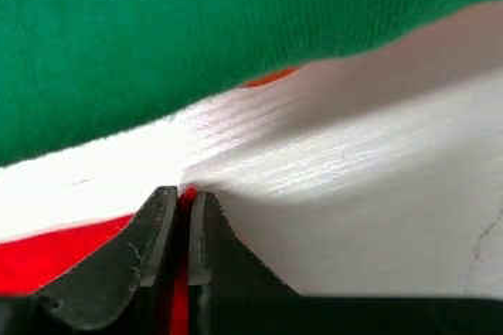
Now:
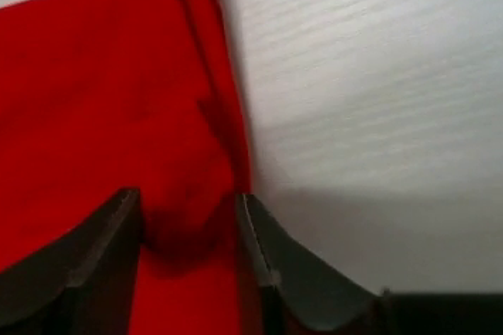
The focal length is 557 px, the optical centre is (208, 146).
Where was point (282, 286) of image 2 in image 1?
on the gripper
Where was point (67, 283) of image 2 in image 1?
on the gripper
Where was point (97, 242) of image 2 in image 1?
on the gripper
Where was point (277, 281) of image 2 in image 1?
on the gripper
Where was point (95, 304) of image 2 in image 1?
on the gripper
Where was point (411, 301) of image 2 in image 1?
on the gripper
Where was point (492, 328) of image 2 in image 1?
on the gripper
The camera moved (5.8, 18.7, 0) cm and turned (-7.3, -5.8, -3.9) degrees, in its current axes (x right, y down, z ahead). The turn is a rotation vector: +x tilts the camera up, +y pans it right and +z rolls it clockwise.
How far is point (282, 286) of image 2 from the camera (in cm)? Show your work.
In image 1: it moves with the camera, so can't triangulate
Depth ≈ 8.4 cm
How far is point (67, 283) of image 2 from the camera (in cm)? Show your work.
In image 1: it moves with the camera, so can't triangulate
Depth ≈ 8.5 cm
